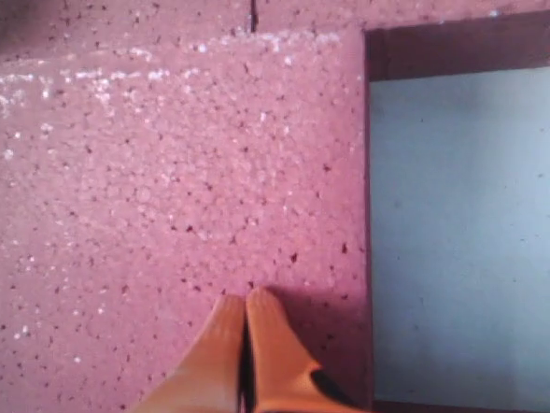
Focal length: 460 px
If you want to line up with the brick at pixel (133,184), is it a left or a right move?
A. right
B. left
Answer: B
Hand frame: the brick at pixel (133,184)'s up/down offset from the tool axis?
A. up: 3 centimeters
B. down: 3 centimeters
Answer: A
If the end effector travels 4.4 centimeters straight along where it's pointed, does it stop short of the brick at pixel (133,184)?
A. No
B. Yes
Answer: A
